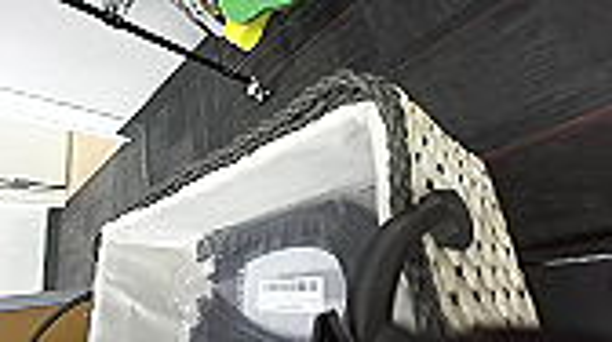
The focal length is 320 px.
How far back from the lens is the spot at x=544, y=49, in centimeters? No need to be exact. About 67 cm from the camera.
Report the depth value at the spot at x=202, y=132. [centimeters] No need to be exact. It's about 150 cm away.
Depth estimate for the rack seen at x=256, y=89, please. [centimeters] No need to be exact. The depth is 117 cm.
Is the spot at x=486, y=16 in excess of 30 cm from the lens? yes
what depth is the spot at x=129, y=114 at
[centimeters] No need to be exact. Somewhere near 180 cm.
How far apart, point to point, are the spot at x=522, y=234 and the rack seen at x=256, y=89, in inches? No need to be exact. My estimate is 36 in.
